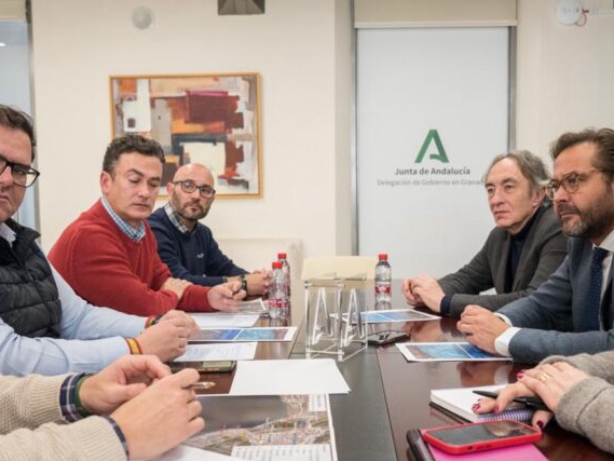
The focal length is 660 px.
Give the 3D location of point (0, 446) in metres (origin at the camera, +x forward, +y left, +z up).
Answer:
(0.85, 0.40, -0.28)

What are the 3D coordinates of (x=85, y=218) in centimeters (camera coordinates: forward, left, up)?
(275, 91, 5)

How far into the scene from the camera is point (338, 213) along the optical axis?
491 centimetres

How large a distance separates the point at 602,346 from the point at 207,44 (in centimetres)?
385

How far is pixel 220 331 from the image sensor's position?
2.25 meters

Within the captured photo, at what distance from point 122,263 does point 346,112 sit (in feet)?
9.27

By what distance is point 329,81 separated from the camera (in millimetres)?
4816

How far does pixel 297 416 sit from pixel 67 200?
416 cm

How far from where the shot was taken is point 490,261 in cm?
340

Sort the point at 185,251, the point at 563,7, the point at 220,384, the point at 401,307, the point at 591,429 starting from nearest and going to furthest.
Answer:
1. the point at 591,429
2. the point at 220,384
3. the point at 401,307
4. the point at 185,251
5. the point at 563,7

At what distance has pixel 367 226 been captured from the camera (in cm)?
522

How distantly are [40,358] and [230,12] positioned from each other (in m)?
3.69

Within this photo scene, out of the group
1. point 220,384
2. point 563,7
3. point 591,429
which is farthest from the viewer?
point 563,7

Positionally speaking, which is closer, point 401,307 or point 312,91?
point 401,307

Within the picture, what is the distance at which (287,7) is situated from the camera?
4820mm

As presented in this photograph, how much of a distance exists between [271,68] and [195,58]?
549mm

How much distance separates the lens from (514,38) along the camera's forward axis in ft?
16.8

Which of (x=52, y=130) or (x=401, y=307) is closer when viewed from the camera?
(x=401, y=307)

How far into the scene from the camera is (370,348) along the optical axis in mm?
1907

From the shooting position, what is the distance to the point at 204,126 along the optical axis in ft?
15.9

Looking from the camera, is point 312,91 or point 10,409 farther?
point 312,91

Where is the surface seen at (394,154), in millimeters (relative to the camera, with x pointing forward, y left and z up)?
(5185, -686, 586)

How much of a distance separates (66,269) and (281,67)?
267cm
